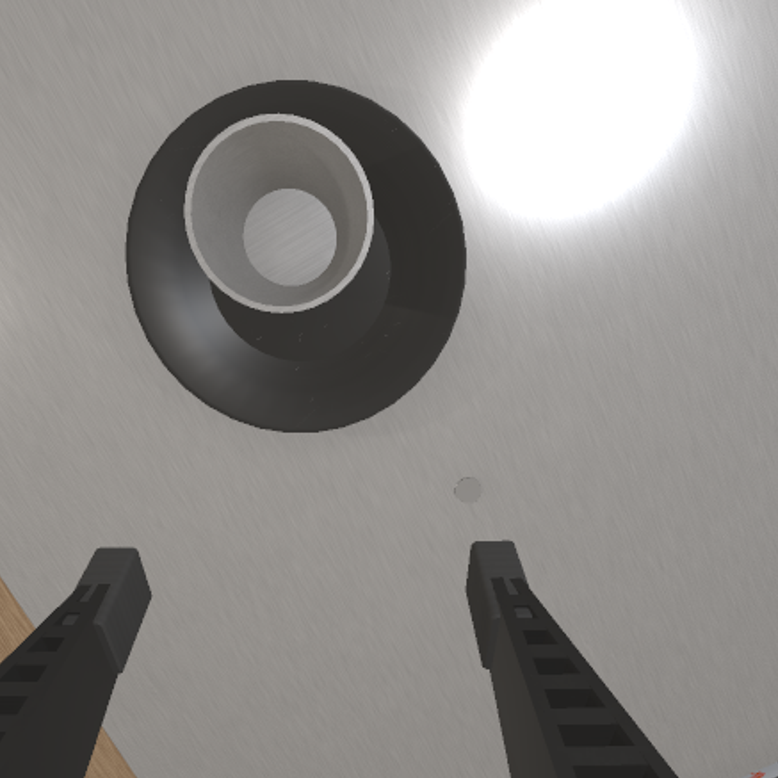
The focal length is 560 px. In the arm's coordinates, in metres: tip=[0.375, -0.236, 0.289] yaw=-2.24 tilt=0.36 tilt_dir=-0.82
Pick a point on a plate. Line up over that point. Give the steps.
Plate: at (333, 339)
Where the gripper would land: (318, 409)
Offset right in the picture ≈ 0.011 m
Offset up in the picture ≈ 0.042 m
Picture right, in the arm's axes = (cos(yaw), sin(yaw)) = (cos(-2.24), sin(-2.24)) = (-0.620, -0.784)
Picture up, in the arm's axes = (-sin(yaw), cos(yaw)) = (0.784, -0.620)
Move = offset right × picture right + offset up × picture up = 0.011 × (-0.620, -0.784) + 0.042 × (0.784, -0.620) = (0.026, -0.035) m
New position = tip + move = (0.375, -0.236) + (0.026, -0.035) = (0.401, -0.271) m
Distance to move = √(0.026² + (-0.035)²) = 0.044 m
Lined up before the move (within 0.02 m)? 0.044 ≥ 0.02, so no
